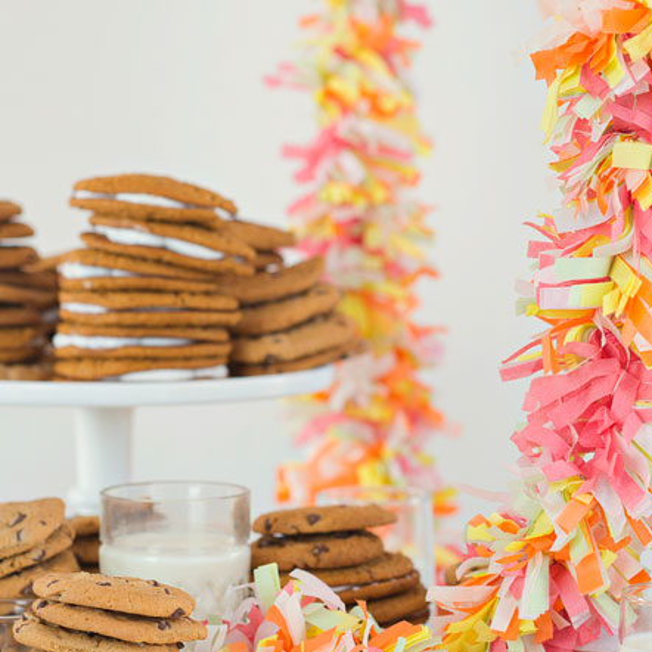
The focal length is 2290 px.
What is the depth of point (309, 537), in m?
1.154
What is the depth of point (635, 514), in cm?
98.1
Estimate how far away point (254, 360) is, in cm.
145.0
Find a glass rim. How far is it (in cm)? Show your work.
Pixel: (171, 489)
Edges: (99, 493), (248, 490)
Size in pixels = sqrt((248 - 99)**2 + (493 - 490)**2) = 149 px
Actual size ~ 7.2 cm
Depth = focal length * actual size / size in pixels = 2290 * 7.2 / 149 = 110.7 cm
